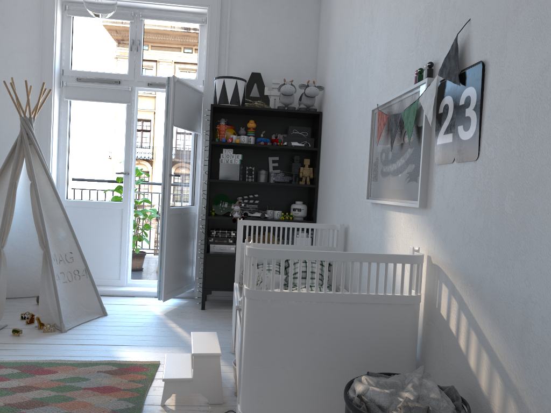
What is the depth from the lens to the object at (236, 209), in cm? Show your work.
Edge pixels: (237, 200), (239, 220)
Real span across the view ≈ 16.5 cm
Span in the image = √((239 - 237)² + (220 - 200)²) = 20 px
Focal length ≈ 480 px
Distance = focal length · real span / span in the image = 480 · 16.5 / 20 = 396.0 cm
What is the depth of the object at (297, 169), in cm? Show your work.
Edge pixels: (298, 155), (293, 184)
Real span across the view ≈ 25.1 cm
Span in the image = √((298 - 293)² + (184 - 155)²) = 29 px
Distance = focal length · real span / span in the image = 480 · 25.1 / 29 = 415.4 cm
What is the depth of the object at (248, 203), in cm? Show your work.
Edge pixels: (235, 205), (258, 205)
Real span across the view ≈ 20.6 cm
Span in the image = 258 - 235 = 23 px
Distance = focal length · real span / span in the image = 480 · 20.6 / 23 = 429.9 cm
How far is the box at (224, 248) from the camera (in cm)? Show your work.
Edge pixels: (209, 248), (235, 248)
Real span across the view ≈ 21.9 cm
Span in the image = 235 - 209 = 26 px
Distance = focal length · real span / span in the image = 480 · 21.9 / 26 = 404.3 cm
